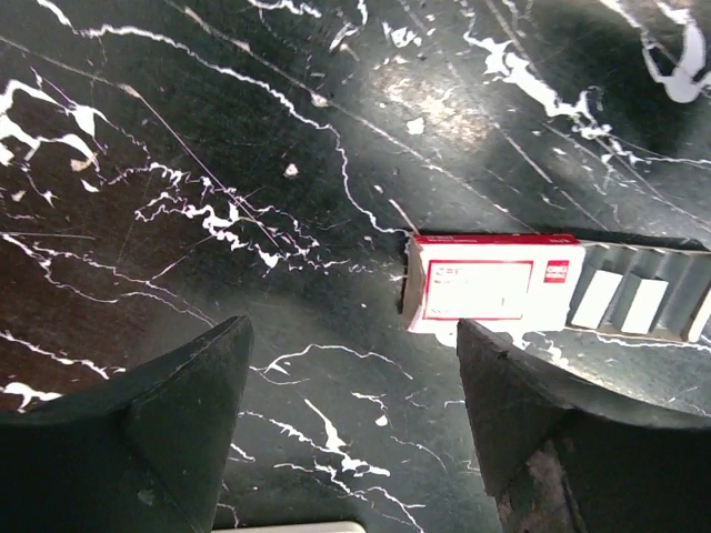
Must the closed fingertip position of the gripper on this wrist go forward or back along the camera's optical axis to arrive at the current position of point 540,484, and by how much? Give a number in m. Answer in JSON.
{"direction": "back", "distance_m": 0.066}

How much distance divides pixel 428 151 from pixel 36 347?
0.18m

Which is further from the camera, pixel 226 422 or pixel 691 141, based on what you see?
pixel 691 141

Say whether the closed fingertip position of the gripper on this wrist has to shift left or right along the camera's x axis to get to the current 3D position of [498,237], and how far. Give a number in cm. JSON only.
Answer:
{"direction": "right", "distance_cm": 5.8}

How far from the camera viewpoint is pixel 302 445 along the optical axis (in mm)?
214

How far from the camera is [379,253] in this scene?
0.18 metres

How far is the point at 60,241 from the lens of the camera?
6.61 inches

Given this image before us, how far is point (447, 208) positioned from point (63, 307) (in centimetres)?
16.3

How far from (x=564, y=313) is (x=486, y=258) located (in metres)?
0.04

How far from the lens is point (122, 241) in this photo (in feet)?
0.56

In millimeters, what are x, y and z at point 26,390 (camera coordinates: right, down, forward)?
(-149, 54, 193)

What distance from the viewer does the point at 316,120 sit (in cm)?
15.6

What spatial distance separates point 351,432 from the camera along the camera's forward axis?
0.696 ft

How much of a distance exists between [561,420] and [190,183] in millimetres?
144

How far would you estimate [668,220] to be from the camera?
0.18 metres

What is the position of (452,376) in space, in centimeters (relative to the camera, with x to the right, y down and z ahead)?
(4.5, 5.0, 20.3)

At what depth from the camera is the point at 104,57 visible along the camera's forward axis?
0.14 m

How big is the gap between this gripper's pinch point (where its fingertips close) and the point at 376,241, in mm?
42

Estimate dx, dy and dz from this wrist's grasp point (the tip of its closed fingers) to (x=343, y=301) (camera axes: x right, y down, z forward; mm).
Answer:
(-4, -6, 35)

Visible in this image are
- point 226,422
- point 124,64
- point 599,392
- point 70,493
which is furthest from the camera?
point 124,64

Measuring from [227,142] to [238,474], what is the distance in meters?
0.16

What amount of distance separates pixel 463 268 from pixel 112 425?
13.1cm

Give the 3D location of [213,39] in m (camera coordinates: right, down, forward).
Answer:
(-0.048, -0.078, 0.145)

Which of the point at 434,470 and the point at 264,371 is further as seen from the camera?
the point at 434,470

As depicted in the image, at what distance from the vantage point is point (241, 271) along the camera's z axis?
177mm

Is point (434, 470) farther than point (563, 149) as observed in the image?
Yes

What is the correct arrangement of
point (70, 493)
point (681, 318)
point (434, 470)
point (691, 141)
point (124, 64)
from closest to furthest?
point (70, 493) → point (124, 64) → point (691, 141) → point (681, 318) → point (434, 470)
